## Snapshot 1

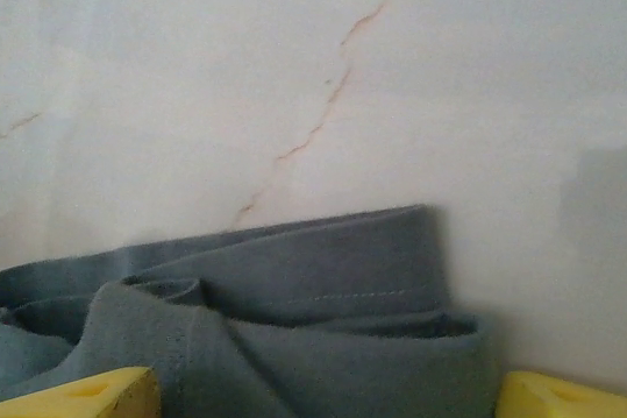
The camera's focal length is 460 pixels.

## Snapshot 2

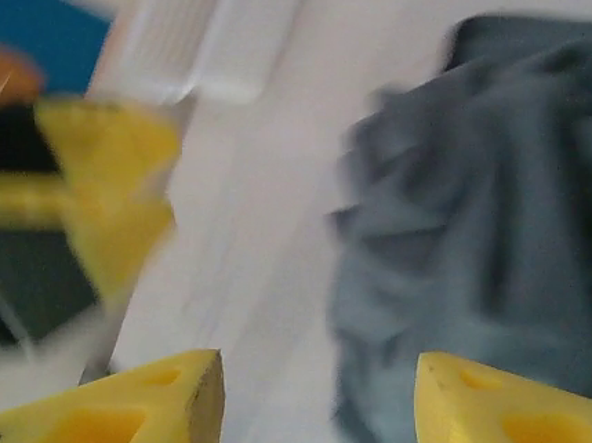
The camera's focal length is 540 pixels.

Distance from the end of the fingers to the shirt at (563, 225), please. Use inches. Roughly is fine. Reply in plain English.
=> Something like 7 in.
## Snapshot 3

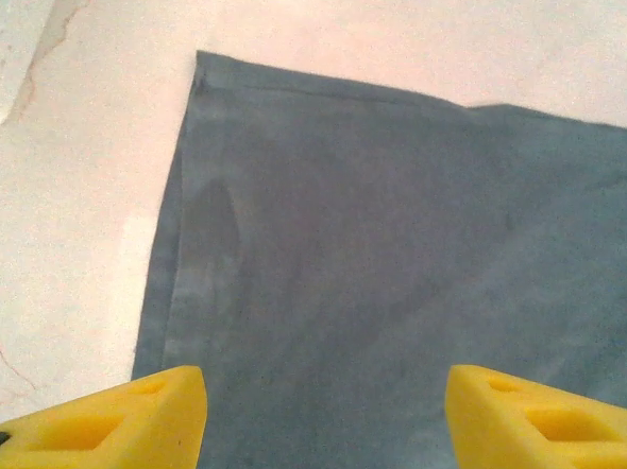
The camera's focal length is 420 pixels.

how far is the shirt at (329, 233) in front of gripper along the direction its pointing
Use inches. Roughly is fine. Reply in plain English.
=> About 6 in.
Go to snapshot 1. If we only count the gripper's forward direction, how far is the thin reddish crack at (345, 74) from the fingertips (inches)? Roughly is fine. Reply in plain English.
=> I'd say 2 in.
